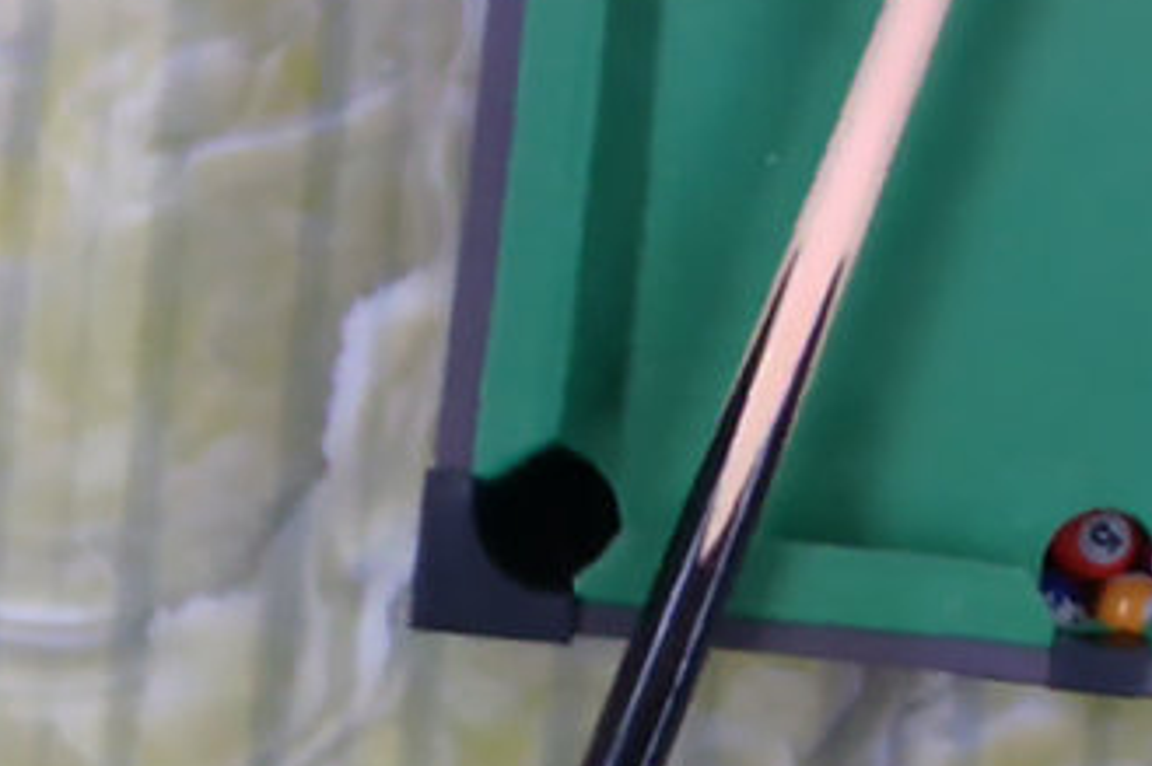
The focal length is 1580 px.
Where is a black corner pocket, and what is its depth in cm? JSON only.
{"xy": [547, 519], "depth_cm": 39.7}
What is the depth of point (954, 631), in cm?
39.5
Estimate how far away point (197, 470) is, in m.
0.447
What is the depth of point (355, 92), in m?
0.447
